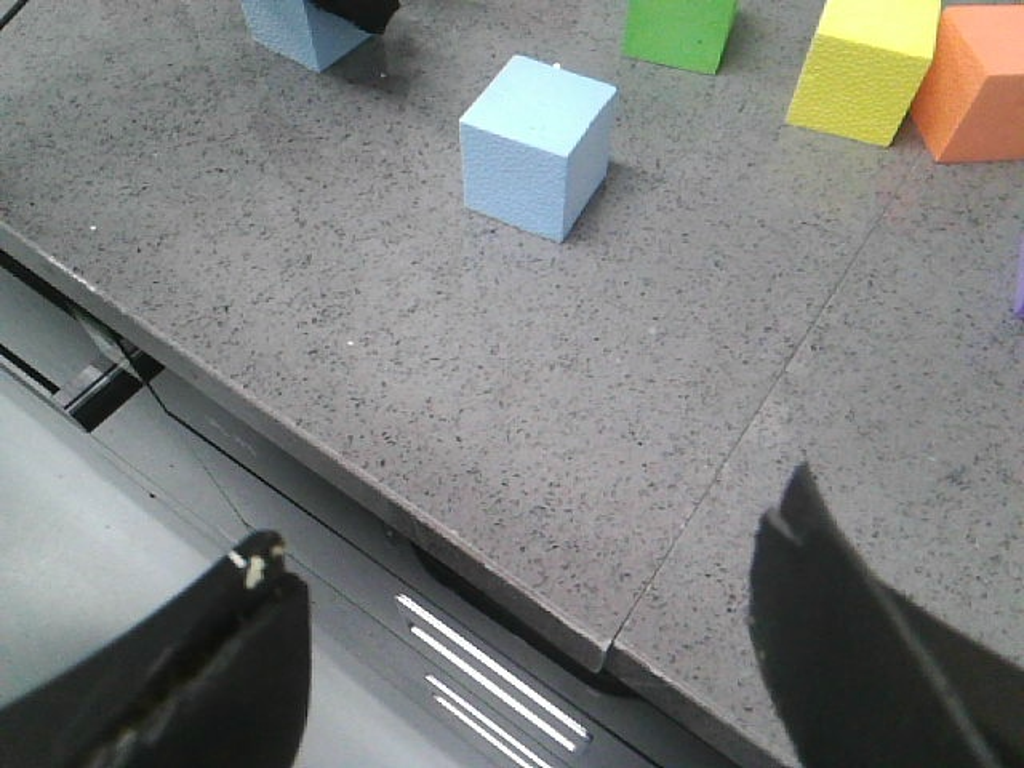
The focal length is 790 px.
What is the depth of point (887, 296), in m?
0.399
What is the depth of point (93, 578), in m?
1.149
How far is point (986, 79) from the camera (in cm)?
40.6
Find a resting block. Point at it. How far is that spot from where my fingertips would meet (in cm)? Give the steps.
Where the fingertips would meet: at (527, 581), depth ≈ 11.7 cm
Resting block: at (535, 135), depth ≈ 37.8 cm
Forward = object depth - fingertip depth = 37.8 - 11.7 = 26.1 cm
Right of the fingertips ≈ 1.0 cm
Down from the fingertips ≈ -14.2 cm
Straight-line distance = sqrt(forward^2 + right^2 + down^2) = sqrt(26.1^2 + 1.0^2 + (-14.2)^2) = 29.7 cm
